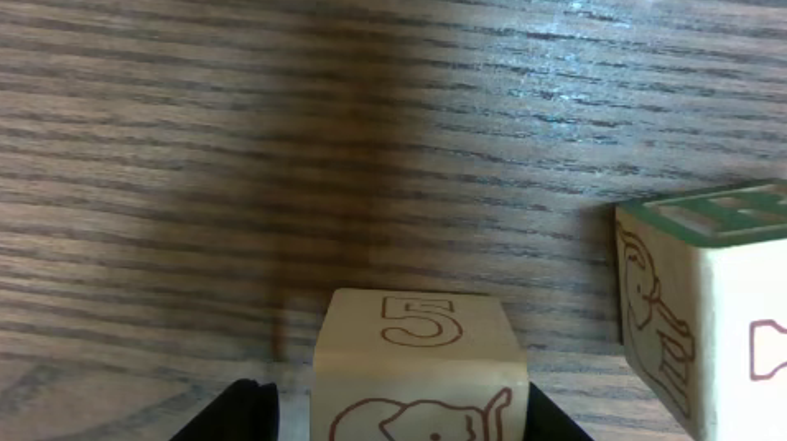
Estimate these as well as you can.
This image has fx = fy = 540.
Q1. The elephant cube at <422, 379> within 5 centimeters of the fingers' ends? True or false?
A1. True

